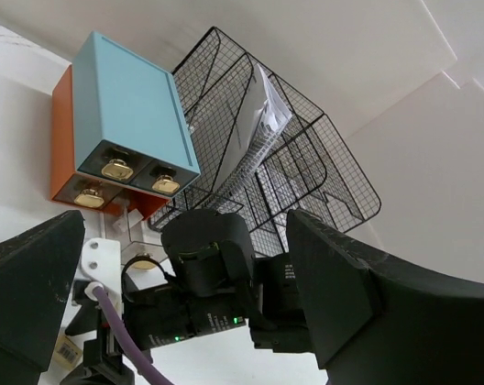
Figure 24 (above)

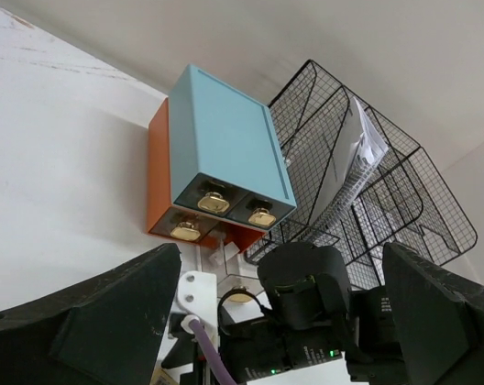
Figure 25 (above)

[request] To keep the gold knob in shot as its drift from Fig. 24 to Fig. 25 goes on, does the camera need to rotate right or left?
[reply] right
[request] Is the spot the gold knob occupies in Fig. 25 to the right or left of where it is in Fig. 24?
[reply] right
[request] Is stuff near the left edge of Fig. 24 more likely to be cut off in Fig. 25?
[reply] no
